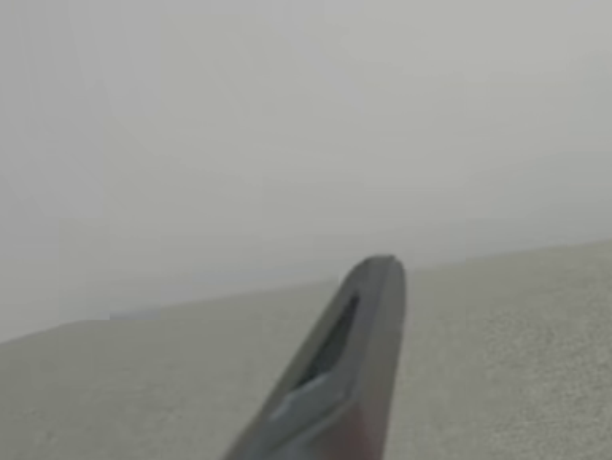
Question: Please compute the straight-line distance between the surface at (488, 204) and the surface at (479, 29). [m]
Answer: about 0.140 m

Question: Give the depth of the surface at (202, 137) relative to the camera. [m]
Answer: about 0.596 m

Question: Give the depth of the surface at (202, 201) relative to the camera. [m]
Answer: about 0.619 m

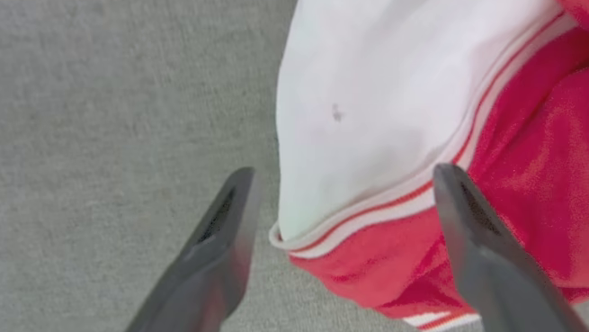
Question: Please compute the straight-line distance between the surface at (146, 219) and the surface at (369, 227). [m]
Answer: about 0.084 m

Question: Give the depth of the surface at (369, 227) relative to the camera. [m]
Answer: about 0.143 m

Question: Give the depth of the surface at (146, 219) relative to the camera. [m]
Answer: about 0.173 m

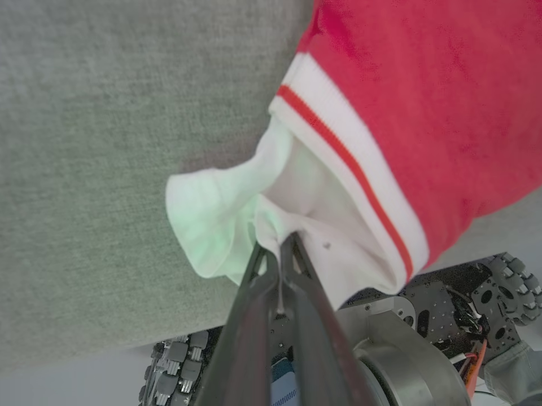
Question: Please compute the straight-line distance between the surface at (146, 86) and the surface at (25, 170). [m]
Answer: about 0.049 m

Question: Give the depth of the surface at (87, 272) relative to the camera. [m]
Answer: about 0.110 m

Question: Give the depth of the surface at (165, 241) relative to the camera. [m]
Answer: about 0.110 m

